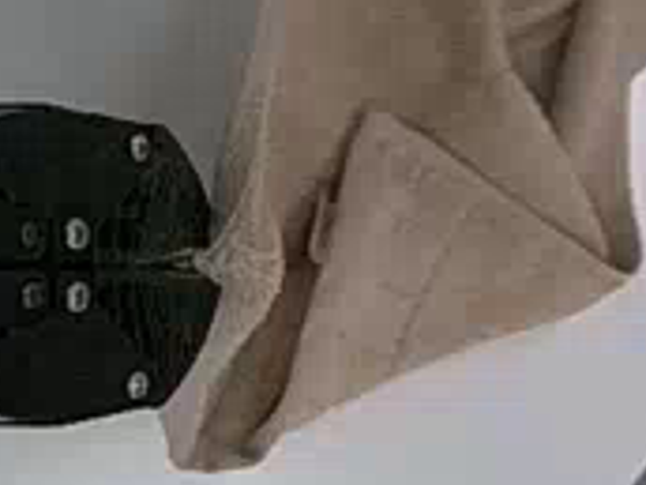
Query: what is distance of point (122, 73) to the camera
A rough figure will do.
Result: approximately 30 centimetres
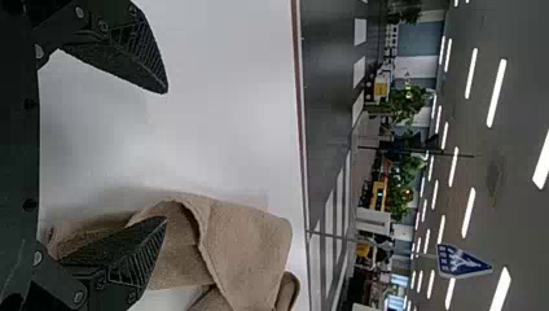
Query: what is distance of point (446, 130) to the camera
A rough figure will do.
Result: approximately 934 centimetres
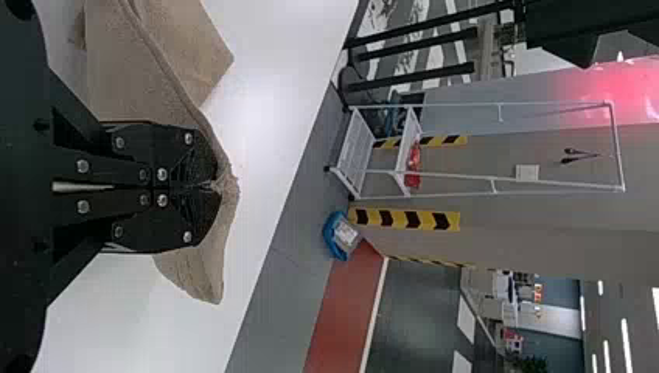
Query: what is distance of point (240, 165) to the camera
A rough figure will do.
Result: approximately 56 centimetres
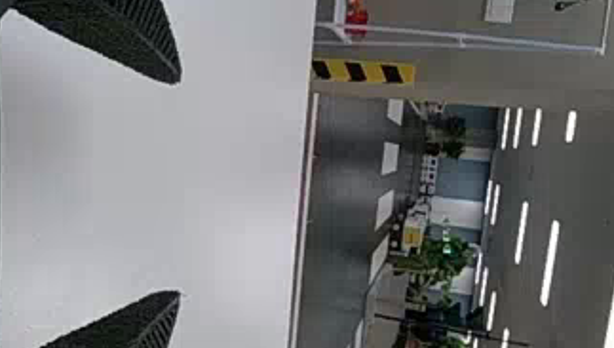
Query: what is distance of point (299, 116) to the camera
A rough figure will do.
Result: approximately 59 centimetres
